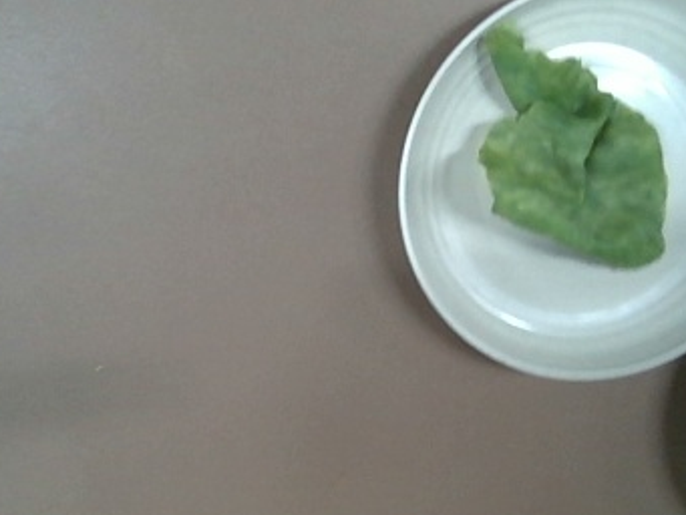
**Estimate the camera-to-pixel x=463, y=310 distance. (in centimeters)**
39.7

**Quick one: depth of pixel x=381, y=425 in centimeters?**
43.4

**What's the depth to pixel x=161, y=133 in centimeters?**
39.4

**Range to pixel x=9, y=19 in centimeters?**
37.9

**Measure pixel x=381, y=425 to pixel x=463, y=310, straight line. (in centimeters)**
8.6

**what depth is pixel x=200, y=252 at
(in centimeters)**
40.8

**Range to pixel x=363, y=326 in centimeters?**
42.1

